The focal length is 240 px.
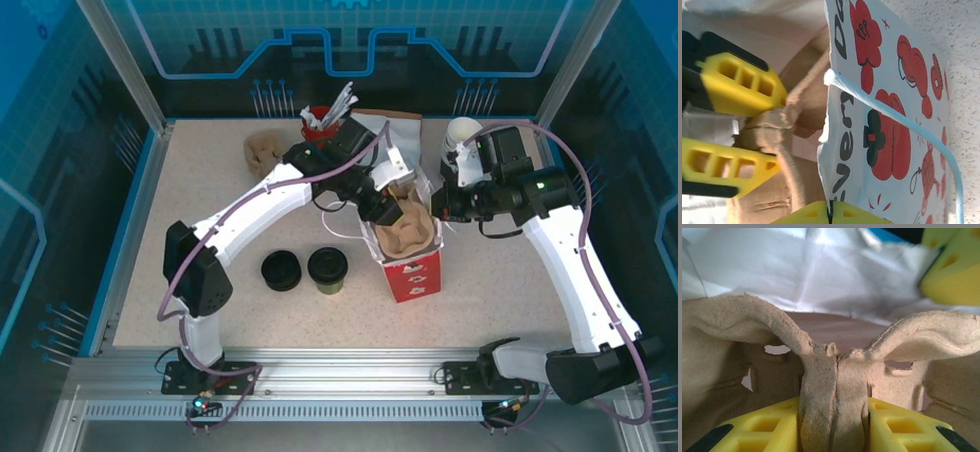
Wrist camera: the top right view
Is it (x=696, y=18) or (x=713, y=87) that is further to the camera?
(x=696, y=18)

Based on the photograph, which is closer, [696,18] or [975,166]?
[696,18]

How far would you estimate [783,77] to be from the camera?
0.546 feet

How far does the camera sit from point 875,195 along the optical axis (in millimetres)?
127

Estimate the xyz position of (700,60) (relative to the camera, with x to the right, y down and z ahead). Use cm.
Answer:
(-6.7, -2.6, 12.1)

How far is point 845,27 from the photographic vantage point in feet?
0.364

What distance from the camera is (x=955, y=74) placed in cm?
32.3

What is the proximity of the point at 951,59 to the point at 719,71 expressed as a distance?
30.6 cm

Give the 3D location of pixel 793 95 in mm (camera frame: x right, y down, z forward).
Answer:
(-19, -8, 118)

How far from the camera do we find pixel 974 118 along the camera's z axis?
307mm

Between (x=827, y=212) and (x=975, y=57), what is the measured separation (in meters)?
0.323

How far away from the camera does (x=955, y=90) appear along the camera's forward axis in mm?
320

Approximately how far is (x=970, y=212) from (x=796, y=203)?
29.0cm

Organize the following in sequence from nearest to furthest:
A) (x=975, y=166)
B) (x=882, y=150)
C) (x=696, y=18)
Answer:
(x=882, y=150) → (x=696, y=18) → (x=975, y=166)

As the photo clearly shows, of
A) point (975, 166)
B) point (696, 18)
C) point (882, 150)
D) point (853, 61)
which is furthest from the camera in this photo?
point (975, 166)

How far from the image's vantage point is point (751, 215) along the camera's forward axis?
13.3cm

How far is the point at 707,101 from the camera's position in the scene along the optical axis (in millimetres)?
145

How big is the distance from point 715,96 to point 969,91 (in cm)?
30.7

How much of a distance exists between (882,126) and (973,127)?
0.760 ft

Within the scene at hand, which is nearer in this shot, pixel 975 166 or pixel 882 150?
pixel 882 150

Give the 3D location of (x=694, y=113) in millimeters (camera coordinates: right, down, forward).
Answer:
(-100, 1, 169)

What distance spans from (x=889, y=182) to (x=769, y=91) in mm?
93

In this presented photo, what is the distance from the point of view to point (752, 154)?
0.125m
